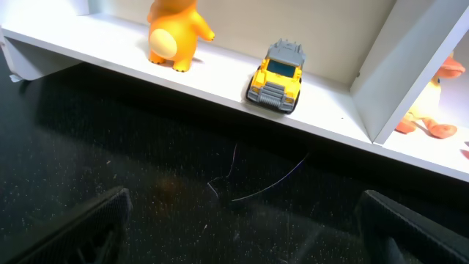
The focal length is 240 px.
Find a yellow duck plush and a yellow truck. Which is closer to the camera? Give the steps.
Yellow duck plush: pixel (422, 112), depth ≈ 32.3 cm
Yellow truck: pixel (272, 92), depth ≈ 26.5 cm
Comparison: 26.5 < 32.3
Closer to the camera: yellow truck
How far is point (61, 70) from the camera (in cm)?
46.0
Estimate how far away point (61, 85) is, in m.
0.421
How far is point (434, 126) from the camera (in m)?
0.328
